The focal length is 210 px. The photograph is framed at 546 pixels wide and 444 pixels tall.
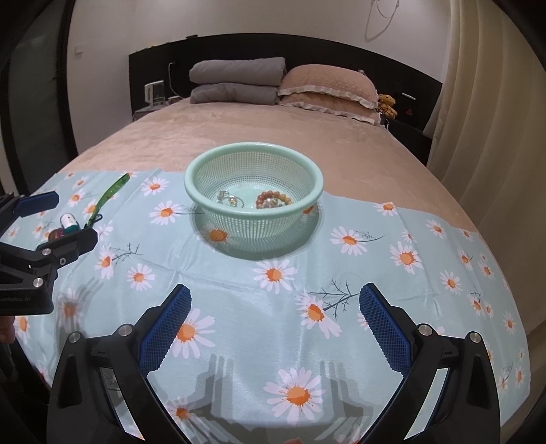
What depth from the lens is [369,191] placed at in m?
0.44

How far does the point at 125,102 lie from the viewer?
152.2cm

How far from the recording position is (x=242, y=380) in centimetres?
16.2

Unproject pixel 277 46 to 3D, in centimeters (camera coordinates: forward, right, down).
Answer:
(119.4, 4.0, -141.1)

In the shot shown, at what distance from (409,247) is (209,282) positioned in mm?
320

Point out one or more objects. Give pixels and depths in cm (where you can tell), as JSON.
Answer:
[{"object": "daisy-print cloth", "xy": [358, 273], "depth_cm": 27.0}, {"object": "mint-green mesh basket", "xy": [253, 225]}, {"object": "clip", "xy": [109, 195], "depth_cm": 34.9}]

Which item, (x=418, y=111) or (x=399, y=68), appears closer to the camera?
(x=399, y=68)

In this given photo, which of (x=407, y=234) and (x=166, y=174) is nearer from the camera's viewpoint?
(x=407, y=234)

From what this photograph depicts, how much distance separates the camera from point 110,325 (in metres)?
0.17

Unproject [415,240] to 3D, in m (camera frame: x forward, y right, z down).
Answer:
(0.316, 0.259, 0.025)

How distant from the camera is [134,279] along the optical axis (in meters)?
0.23

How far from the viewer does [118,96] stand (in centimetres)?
139.4

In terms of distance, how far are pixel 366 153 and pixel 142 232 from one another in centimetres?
70.1

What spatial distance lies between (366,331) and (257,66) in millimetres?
1429

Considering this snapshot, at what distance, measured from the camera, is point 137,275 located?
234 millimetres

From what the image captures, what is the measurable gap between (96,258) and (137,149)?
0.46m

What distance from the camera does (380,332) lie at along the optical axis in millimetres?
78

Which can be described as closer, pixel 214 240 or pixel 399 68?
pixel 214 240
